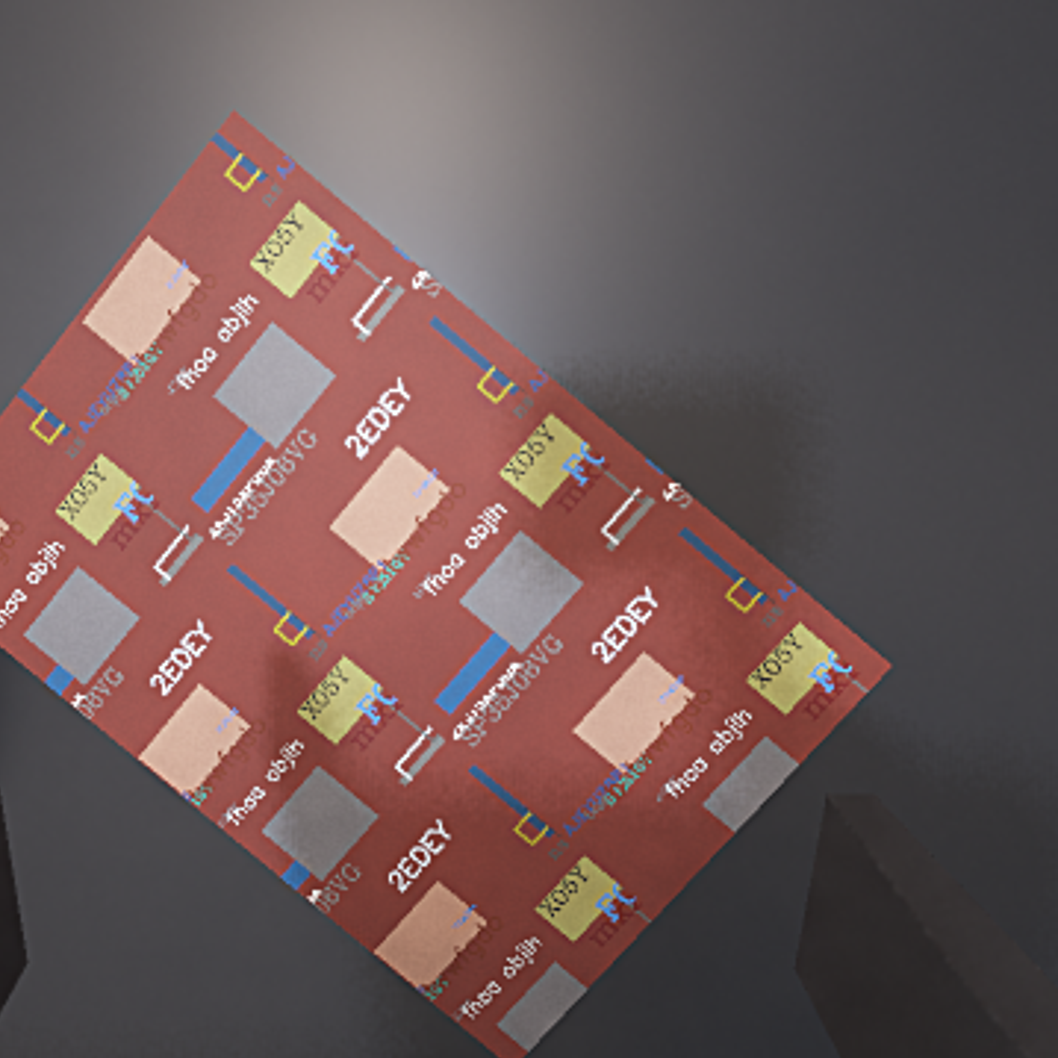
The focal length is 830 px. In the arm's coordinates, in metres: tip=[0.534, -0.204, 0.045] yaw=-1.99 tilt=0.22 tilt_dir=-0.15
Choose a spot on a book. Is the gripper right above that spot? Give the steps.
Book: at (384, 596)
Where the gripper would land: (439, 661)
Offset right in the image ≈ -0.011 m
Offset up in the image ≈ 0.013 m
Image right, in the arm's axes = (cos(yaw), sin(yaw)) = (cos(-1.99), sin(-1.99)) = (-0.407, -0.913)
Image up, in the arm's axes = (-sin(yaw), cos(yaw)) = (0.913, -0.407)
Move = offset right × image right + offset up × image up = -0.011 × (-0.407, -0.913) + 0.013 × (0.913, -0.407) = (0.016, 0.005) m
Goal = tip + move = (0.534, -0.204) + (0.016, 0.005) = (0.550, -0.199) m
Distance to move = √(0.016² + 0.005²) = 0.017 m
Lined up (within 0.02 m)? 0.017 < 0.02, so yes
